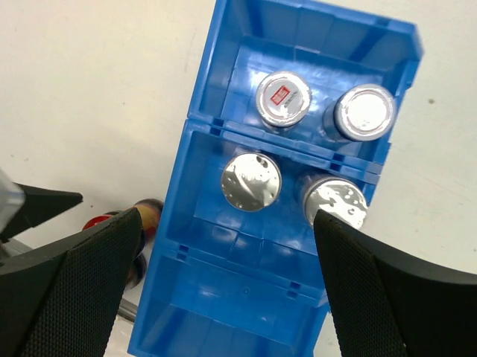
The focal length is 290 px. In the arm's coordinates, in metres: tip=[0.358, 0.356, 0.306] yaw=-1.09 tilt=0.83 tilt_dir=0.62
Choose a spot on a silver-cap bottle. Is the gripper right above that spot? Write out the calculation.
Silver-cap bottle: at (250, 181)
Where the gripper would land: (252, 191)
Error right in the image ~ -0.002 m
Error up in the image ~ 0.009 m
Image right, in the arm's axes = (cos(yaw), sin(yaw)) = (cos(-1.09), sin(-1.09)) = (0.462, -0.887)
Image up, in the arm's axes = (-sin(yaw), cos(yaw)) = (0.887, 0.462)
Move = error right * image right + error up * image up = -0.002 * (0.462, -0.887) + 0.009 * (0.887, 0.462) = (0.007, 0.006) m
Goal = tip + move = (0.358, 0.356) + (0.007, 0.006) = (0.365, 0.362) m
Length of the move = sqrt(0.007**2 + 0.006**2) = 0.009 m
Lined up (within 0.02 m)? 0.009 < 0.02, so yes
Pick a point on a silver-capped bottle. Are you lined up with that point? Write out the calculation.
Silver-capped bottle: at (361, 115)
Where the gripper would land: (252, 191)
Error right in the image ~ 0.111 m
Error up in the image ~ 0.079 m
Image right, in the arm's axes = (cos(yaw), sin(yaw)) = (cos(-1.09), sin(-1.09)) = (0.462, -0.887)
Image up, in the arm's axes = (-sin(yaw), cos(yaw)) = (0.887, 0.462)
Move = error right * image right + error up * image up = 0.111 * (0.462, -0.887) + 0.079 * (0.887, 0.462) = (0.121, -0.062) m
Goal = tip + move = (0.358, 0.356) + (0.121, -0.062) = (0.479, 0.294) m
Length of the move = sqrt(0.121**2 + (-0.062)**2) = 0.136 m
Lined up (within 0.02 m)? 0.136 >= 0.02, so no
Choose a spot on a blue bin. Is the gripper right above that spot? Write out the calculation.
Blue bin: at (341, 48)
Where the gripper would land: (252, 191)
Error right in the image ~ 0.100 m
Error up in the image ~ 0.172 m
Image right, in the arm's axes = (cos(yaw), sin(yaw)) = (cos(-1.09), sin(-1.09)) = (0.462, -0.887)
Image up, in the arm's axes = (-sin(yaw), cos(yaw)) = (0.887, 0.462)
Move = error right * image right + error up * image up = 0.100 * (0.462, -0.887) + 0.172 * (0.887, 0.462) = (0.199, -0.009) m
Goal = tip + move = (0.358, 0.356) + (0.199, -0.009) = (0.557, 0.347) m
Length of the move = sqrt(0.199**2 + (-0.009)**2) = 0.199 m
Lined up (within 0.02 m)? 0.199 >= 0.02, so no
